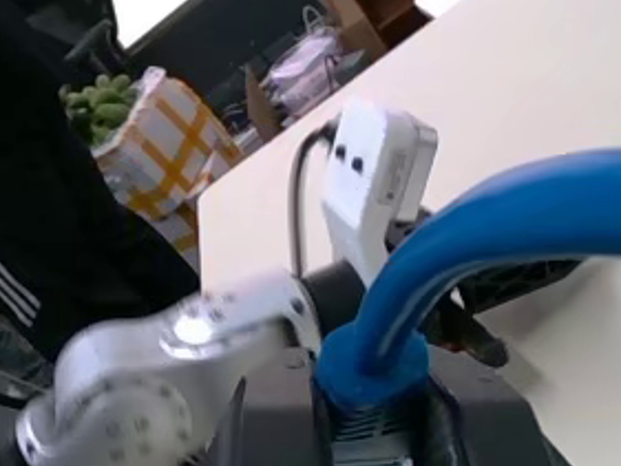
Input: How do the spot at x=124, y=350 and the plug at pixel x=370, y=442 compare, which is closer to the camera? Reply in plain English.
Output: Pretty sure it's the plug at pixel x=370, y=442.
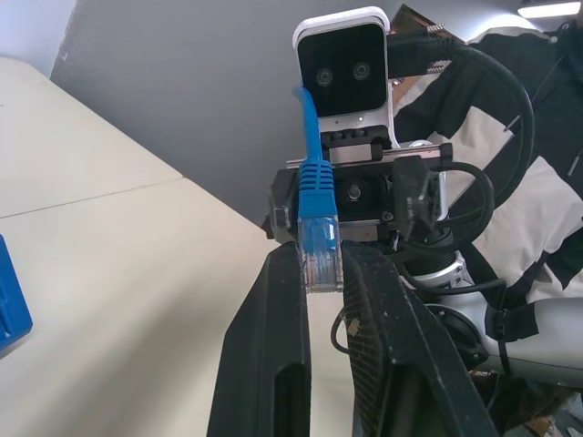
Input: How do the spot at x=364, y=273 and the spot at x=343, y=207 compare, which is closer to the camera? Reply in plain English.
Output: Pretty sure it's the spot at x=364, y=273.
